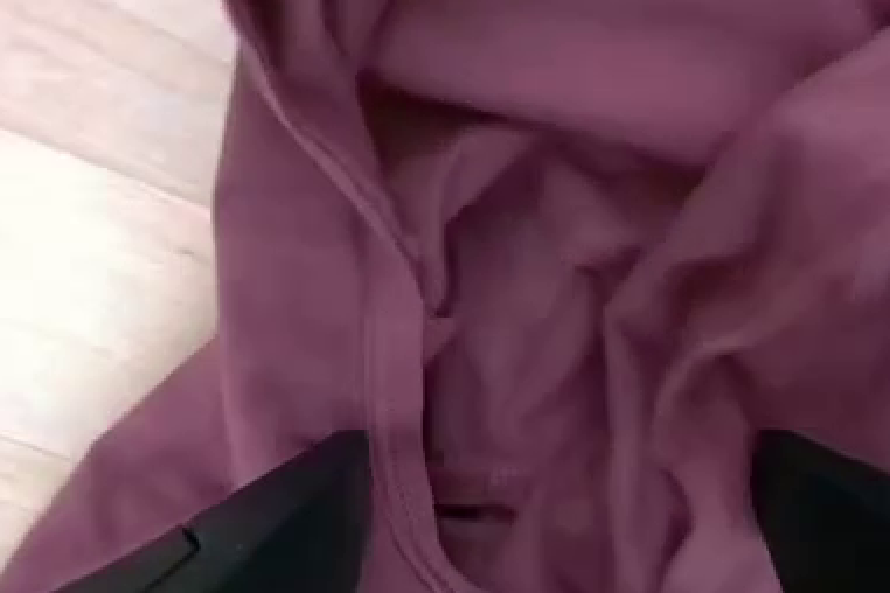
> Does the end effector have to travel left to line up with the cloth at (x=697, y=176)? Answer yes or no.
no
